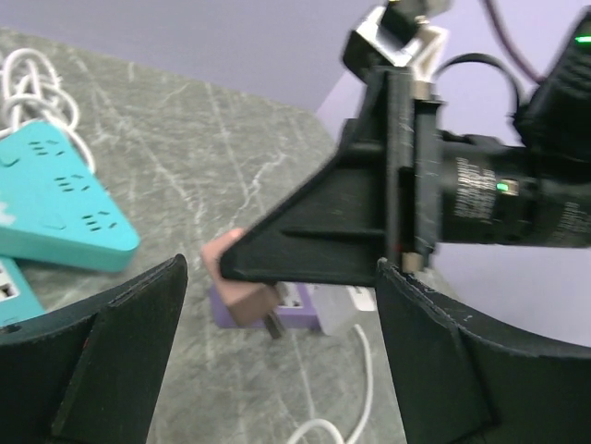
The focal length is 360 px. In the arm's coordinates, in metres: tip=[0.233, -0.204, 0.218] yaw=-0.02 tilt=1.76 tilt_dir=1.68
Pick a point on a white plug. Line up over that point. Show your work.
White plug: pixel (342, 305)
Spot straight below the gripper: (124, 438)
Offset right in the picture ≈ 0.155 m
Offset up in the picture ≈ 0.145 m
Picture right, in the arm's axes = (cos(yaw), sin(yaw)) = (cos(-0.02), sin(-0.02)) = (1.000, -0.020)
Picture up, in the arm's axes = (-sin(yaw), cos(yaw)) = (0.020, 1.000)
Move = offset right × picture right + offset up × picture up = 0.155 × (1.000, -0.020) + 0.145 × (0.020, 1.000) = (0.158, 0.142) m
New position = tip + move = (0.233, -0.204) + (0.158, 0.142) = (0.391, -0.062) m
Length of the move = √(0.158² + 0.142²) = 0.212 m
Lined up before moving (within 0.02 m)? 0.212 ≥ 0.02, so no
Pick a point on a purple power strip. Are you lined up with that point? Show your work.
Purple power strip: pixel (298, 314)
Spot straight below the gripper: (124, 438)
Offset right in the picture ≈ 0.126 m
Offset up in the picture ≈ 0.146 m
Picture right, in the arm's axes = (cos(yaw), sin(yaw)) = (cos(-0.02), sin(-0.02)) = (1.000, -0.020)
Picture up, in the arm's axes = (-sin(yaw), cos(yaw)) = (0.020, 1.000)
Move = offset right × picture right + offset up × picture up = 0.126 × (1.000, -0.020) + 0.146 × (0.020, 1.000) = (0.129, 0.143) m
New position = tip + move = (0.233, -0.204) + (0.129, 0.143) = (0.362, -0.061) m
Length of the move = √(0.129² + 0.143²) = 0.193 m
Lined up (within 0.02 m)? 0.193 ≥ 0.02, so no
